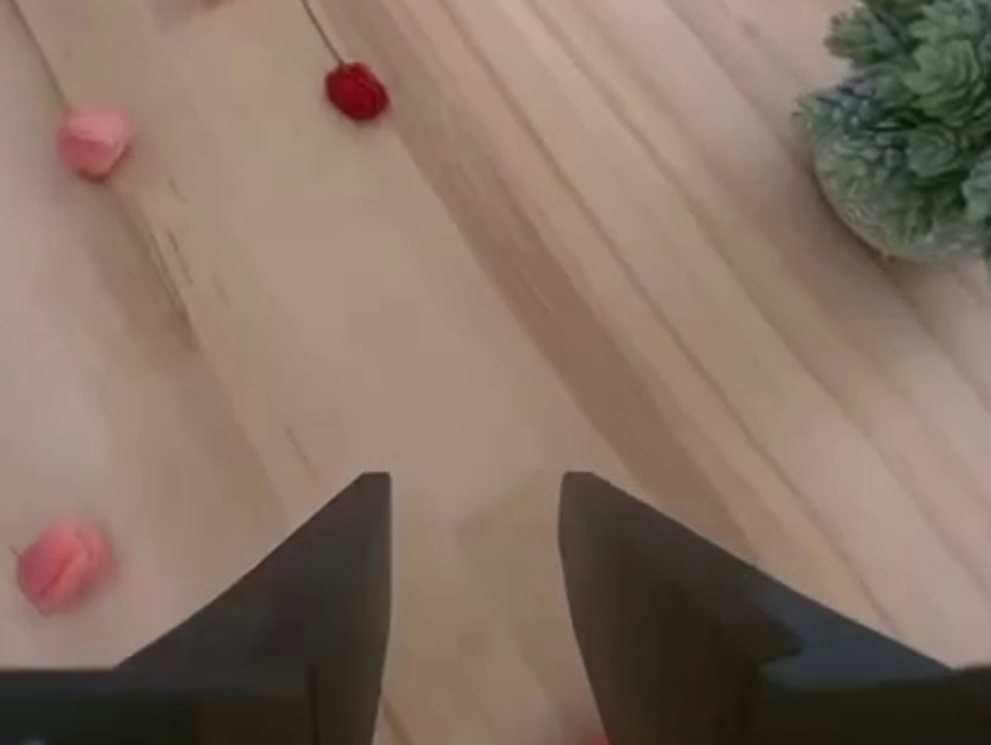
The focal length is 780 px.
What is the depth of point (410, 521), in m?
0.275
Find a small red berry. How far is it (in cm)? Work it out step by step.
Location: (353, 85)
Opposite edges: (335, 70), (379, 114)
Size in pixels = sqrt((379 - 335)^2 + (114 - 70)^2) = 62 px
True size: about 2.6 cm
Distance = focal length * true size / size in pixels = 780 * 2.6 / 62 = 32.7 cm
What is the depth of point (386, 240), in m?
0.307
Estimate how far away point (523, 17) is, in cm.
34.5
